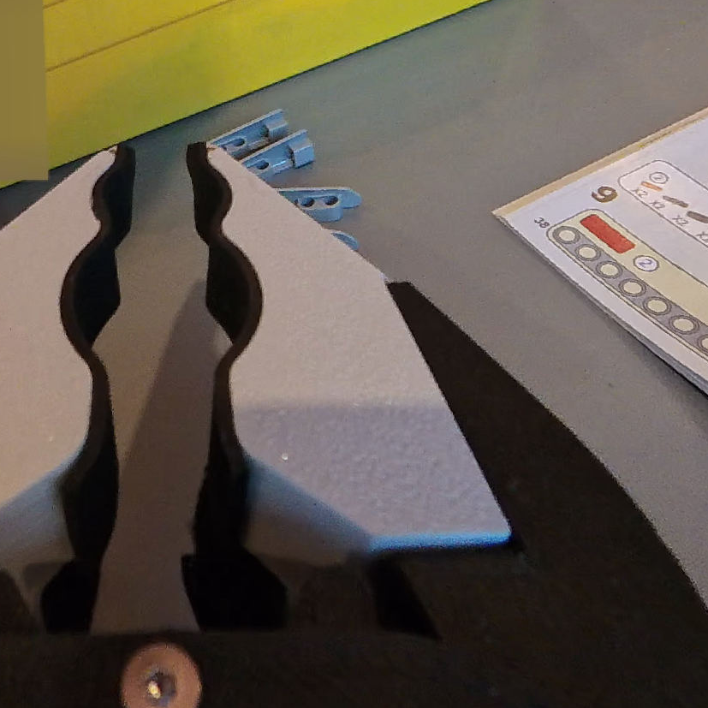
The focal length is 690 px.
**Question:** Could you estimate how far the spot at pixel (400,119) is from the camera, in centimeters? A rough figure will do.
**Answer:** 27

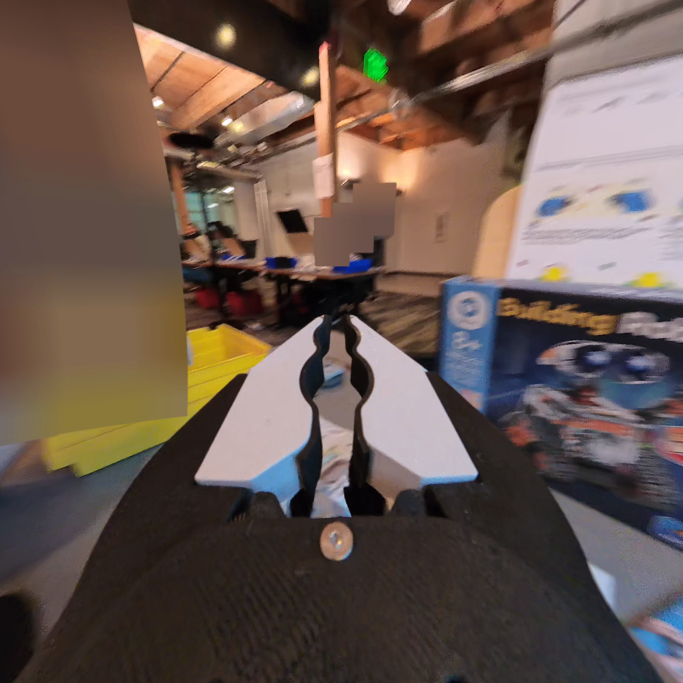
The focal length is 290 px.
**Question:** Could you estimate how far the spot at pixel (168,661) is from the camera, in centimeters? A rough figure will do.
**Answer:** 4

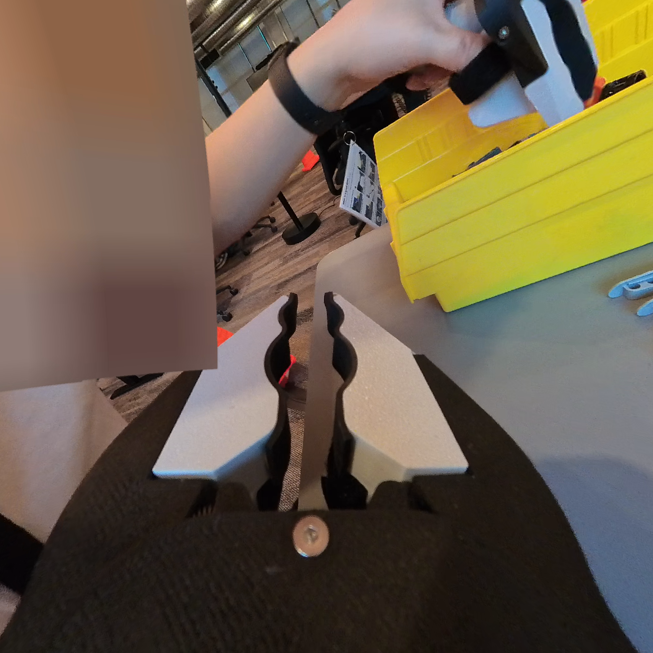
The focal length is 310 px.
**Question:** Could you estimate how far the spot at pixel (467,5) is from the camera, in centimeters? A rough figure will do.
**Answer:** 20

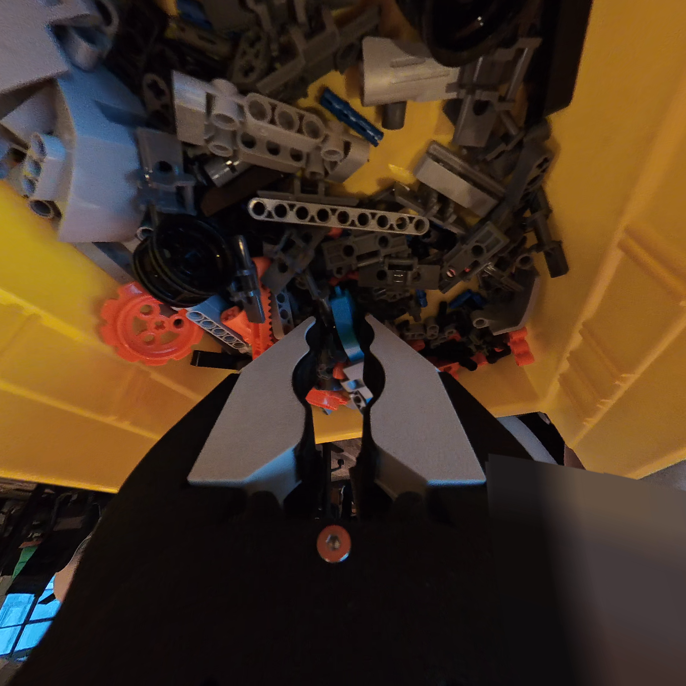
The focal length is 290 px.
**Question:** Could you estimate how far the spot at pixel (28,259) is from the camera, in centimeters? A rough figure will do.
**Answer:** 11

